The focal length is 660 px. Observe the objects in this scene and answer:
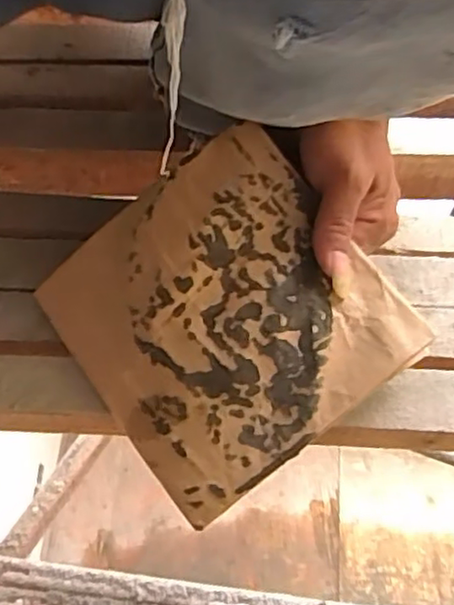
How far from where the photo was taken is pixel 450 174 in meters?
0.483

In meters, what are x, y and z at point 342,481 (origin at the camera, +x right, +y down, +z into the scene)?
(0.511, 0.795, 2.843)

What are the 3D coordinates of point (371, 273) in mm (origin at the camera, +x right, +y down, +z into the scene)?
(82, -15, 369)

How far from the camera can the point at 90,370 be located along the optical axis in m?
0.388

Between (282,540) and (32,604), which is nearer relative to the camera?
(32,604)

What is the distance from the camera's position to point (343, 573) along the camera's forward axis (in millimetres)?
2661

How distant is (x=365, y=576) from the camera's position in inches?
104.89

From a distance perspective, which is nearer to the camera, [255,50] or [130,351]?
[255,50]

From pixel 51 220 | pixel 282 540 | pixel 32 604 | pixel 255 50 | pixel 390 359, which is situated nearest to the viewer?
pixel 255 50

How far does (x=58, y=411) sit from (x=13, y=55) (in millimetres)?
283

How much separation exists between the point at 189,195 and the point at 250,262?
0.051 metres

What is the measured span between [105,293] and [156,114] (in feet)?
0.534

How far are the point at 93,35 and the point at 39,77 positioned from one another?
0.173ft

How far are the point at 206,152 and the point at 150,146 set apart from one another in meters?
0.111

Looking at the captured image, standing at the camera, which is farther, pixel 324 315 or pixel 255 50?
pixel 324 315

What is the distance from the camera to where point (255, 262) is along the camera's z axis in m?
0.373

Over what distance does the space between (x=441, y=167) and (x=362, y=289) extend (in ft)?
0.534

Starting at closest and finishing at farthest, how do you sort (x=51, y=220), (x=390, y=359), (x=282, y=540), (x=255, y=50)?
1. (x=255, y=50)
2. (x=390, y=359)
3. (x=51, y=220)
4. (x=282, y=540)

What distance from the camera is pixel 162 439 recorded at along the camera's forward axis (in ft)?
1.207

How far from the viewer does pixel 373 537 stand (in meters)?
2.748

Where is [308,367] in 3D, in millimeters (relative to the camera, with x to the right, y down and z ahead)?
(45, 36, 357)

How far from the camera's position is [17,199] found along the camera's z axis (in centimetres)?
47.0

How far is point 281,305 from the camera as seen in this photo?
363mm
